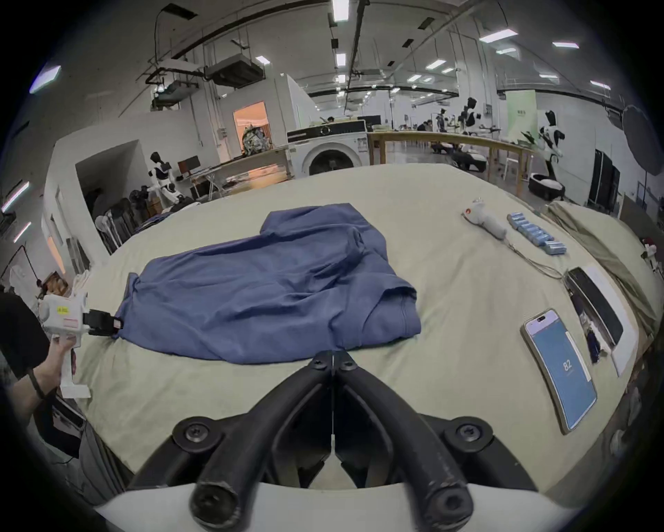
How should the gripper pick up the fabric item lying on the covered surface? Pinch a loose edge or fold gently and lift slowly so it doesn't drag or snag.
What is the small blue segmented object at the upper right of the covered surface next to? A white corded device
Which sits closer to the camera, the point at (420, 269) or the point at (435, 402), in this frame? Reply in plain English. The point at (435, 402) sits closer.
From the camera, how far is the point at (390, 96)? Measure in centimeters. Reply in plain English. Its depth is about 539.5cm.
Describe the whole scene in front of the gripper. A rumpled blue garment lies on a surface covered with pale cream cloth, with a few devices off to the right. A hand at the left holds another gripper near the garment. Behind is a large, brightly lit workspace with a front-loading washing machine, tables and robot arms.
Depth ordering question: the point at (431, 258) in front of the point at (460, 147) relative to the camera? yes
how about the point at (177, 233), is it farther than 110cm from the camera no
